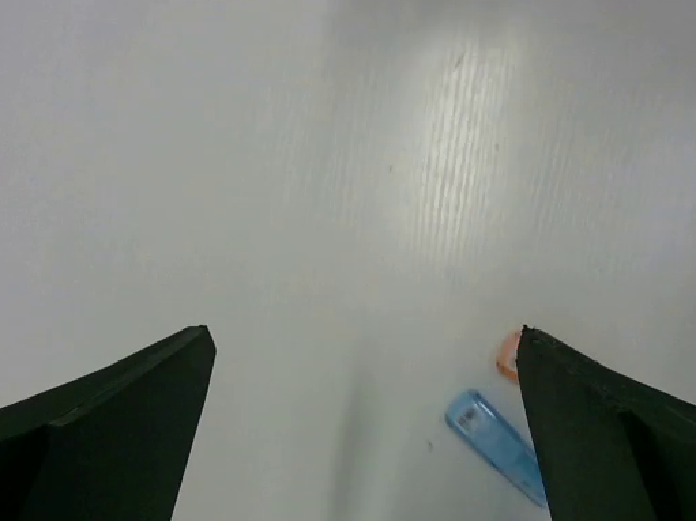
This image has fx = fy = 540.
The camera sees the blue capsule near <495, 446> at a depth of 31.0cm.
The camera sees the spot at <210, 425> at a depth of 36.6cm.
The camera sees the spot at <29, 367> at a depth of 40.0cm.
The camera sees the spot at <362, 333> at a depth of 34.2cm.
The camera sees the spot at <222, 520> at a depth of 36.3cm.
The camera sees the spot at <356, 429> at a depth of 34.2cm.
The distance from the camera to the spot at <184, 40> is 37.6cm.
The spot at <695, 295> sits 29.6cm from the camera.
